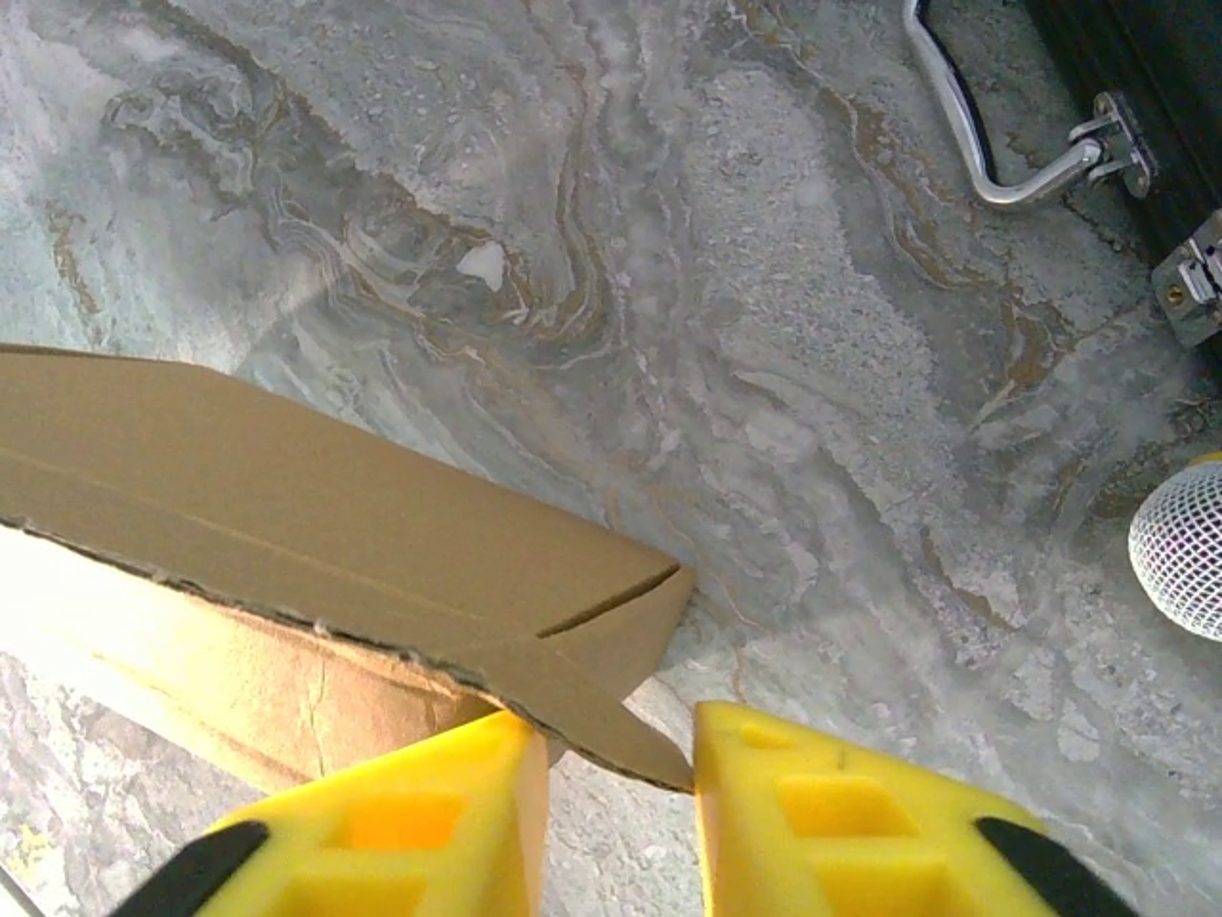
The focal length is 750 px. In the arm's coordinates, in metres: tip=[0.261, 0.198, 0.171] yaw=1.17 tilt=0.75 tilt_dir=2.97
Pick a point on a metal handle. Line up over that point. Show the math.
Metal handle: at (984, 155)
Spot straight below the gripper: (622, 741)
Error right in the image ≈ 0.100 m
Error up in the image ≈ 0.176 m
Image right, in the arm's axes = (cos(yaw), sin(yaw)) = (cos(1.17), sin(1.17)) = (0.390, 0.921)
Image up, in the arm's axes = (-sin(yaw), cos(yaw)) = (-0.921, 0.390)
Move = error right × image right + error up × image up = 0.100 × (0.390, 0.921) + 0.176 × (-0.921, 0.390) = (-0.123, 0.161) m
Target = tip + move = (0.261, 0.198) + (-0.123, 0.161) = (0.138, 0.359) m
Distance to move = √((-0.123)² + 0.161²) = 0.203 m
Lined up already (within 0.02 m)? 0.203 ≥ 0.02, so no
